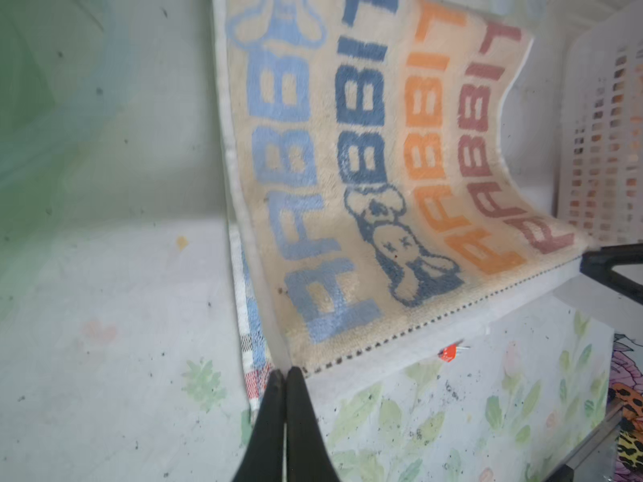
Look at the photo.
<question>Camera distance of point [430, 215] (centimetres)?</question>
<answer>20.7 cm</answer>
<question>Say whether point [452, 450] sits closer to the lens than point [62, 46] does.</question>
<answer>no</answer>
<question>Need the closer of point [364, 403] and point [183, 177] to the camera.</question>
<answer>point [183, 177]</answer>
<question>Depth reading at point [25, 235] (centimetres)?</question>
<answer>10.7 cm</answer>
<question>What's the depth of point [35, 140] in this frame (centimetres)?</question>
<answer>10.5 cm</answer>
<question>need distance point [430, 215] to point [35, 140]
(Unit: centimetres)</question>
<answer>23.1 cm</answer>
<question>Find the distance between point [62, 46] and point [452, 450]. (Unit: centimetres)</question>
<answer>43.7 cm</answer>
